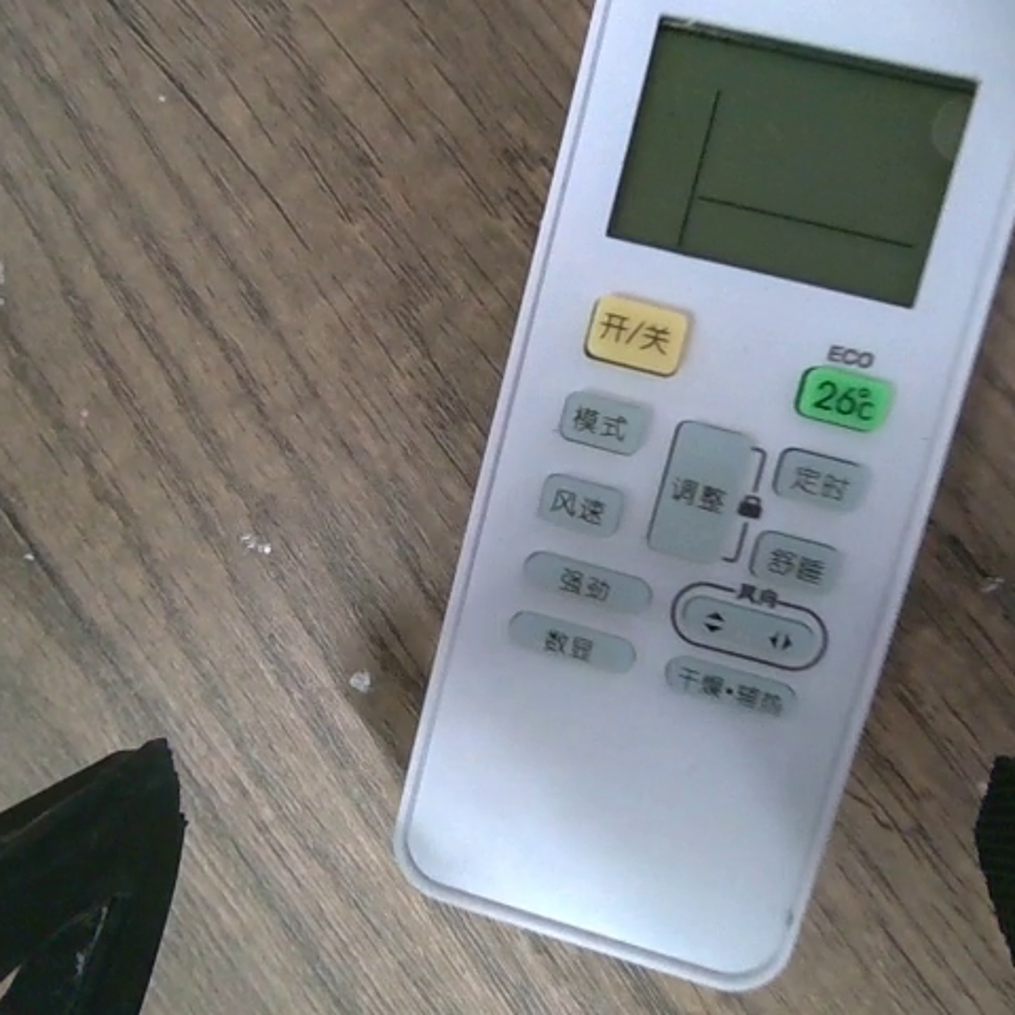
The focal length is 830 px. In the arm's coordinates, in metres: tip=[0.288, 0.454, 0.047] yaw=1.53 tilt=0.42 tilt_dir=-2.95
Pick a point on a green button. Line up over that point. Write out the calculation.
Green button: pixel (838, 396)
Going straight down, the gripper lands at: (599, 774)
Error right in the picture ~ 0.029 m
Error up in the picture ~ 0.048 m
Picture right, in the arm's axes = (cos(yaw), sin(yaw)) = (cos(1.53), sin(1.53)) = (0.041, 0.999)
Picture up, in the arm's axes = (-sin(yaw), cos(yaw)) = (-0.999, 0.041)
Move = error right * picture right + error up * picture up = 0.029 * (0.041, 0.999) + 0.048 * (-0.999, 0.041) = (-0.047, 0.031) m
Goal = tip + move = (0.288, 0.454) + (-0.047, 0.031) = (0.241, 0.485) m
Distance to move = sqrt((-0.047)**2 + 0.031**2) = 0.056 m
Lined up before the move (within 0.02 m)? 0.056 >= 0.02, so no
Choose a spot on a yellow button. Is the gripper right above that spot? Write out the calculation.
Yellow button: pixel (639, 337)
Going straight down, the gripper lands at: (599, 774)
Error right in the picture ~ 0.005 m
Error up in the picture ~ 0.055 m
Picture right, in the arm's axes = (cos(yaw), sin(yaw)) = (cos(1.53), sin(1.53)) = (0.041, 0.999)
Picture up, in the arm's axes = (-sin(yaw), cos(yaw)) = (-0.999, 0.041)
Move = error right * picture right + error up * picture up = 0.005 * (0.041, 0.999) + 0.055 * (-0.999, 0.041) = (-0.055, 0.007) m
Goal = tip + move = (0.288, 0.454) + (-0.055, 0.007) = (0.233, 0.461) m
Distance to move = sqrt((-0.055)**2 + 0.007**2) = 0.055 m
Lined up (within 0.02 m)? 0.055 >= 0.02, so no
